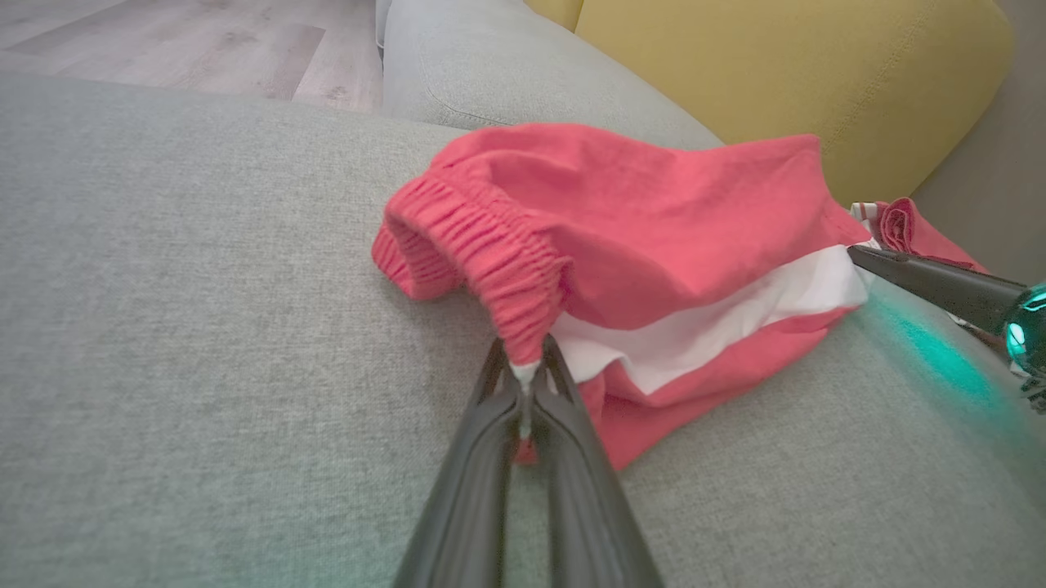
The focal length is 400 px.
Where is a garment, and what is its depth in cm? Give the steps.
Pixel: (724, 295)
Opposite edges: (549, 124), (720, 402)
Span in the image = √((720 - 549)² + (402 - 124)²) = 326 px
True span ≈ 11.9 cm
Depth = focal length × true span / span in the image = 400 × 11.9 / 326 = 14.6 cm
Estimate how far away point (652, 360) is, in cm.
13.4
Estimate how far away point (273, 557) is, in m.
0.087
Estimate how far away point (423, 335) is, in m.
0.139
